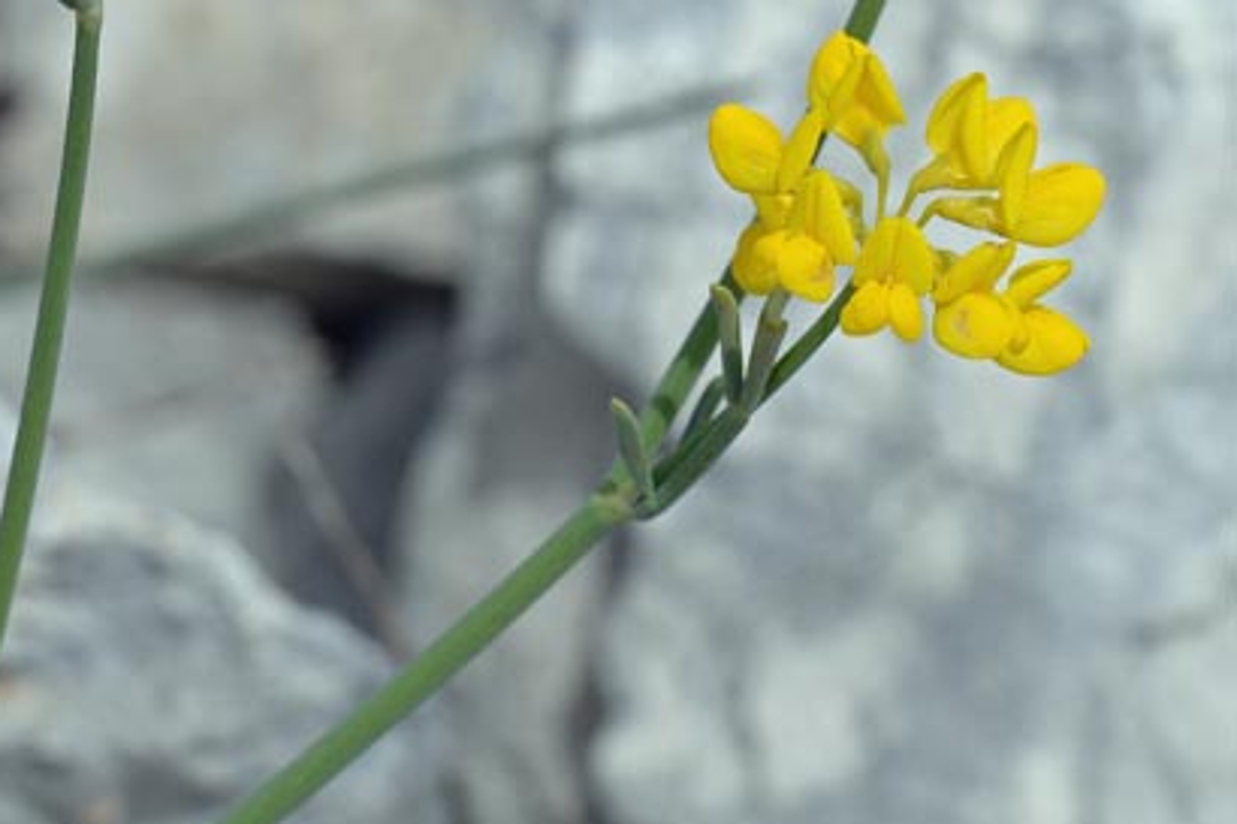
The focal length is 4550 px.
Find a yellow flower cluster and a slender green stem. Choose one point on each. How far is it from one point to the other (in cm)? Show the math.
Yellow flower cluster: pixel (903, 236), depth ≈ 26.0 cm
Slender green stem: pixel (4, 547), depth ≈ 27.8 cm
Difference across the image ≈ 5.6 cm
Depth difference = 27.8 - 26.0 = 1.8 cm
Distance = √(difference across the image² + depth difference²) = √(5.6² + 1.8²) = 5.9 cm
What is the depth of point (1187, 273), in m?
0.423
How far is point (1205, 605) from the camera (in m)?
0.412
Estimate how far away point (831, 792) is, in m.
0.422
